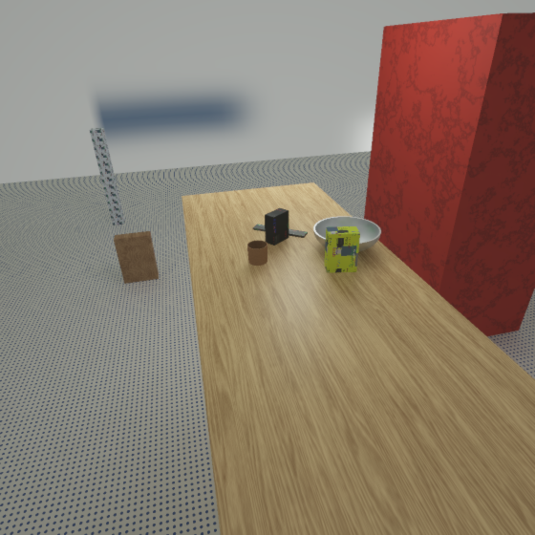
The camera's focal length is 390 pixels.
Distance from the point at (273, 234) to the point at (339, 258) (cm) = 21.5
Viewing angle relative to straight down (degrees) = 60
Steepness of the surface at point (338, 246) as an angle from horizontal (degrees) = 90
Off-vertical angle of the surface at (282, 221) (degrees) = 0
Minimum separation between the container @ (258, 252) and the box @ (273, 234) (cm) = 6.9
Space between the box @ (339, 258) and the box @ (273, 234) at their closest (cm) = 16.4
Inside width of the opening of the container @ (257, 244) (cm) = 4.7
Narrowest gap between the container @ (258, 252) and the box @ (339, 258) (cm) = 14.1
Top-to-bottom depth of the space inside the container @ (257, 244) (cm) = 4.4
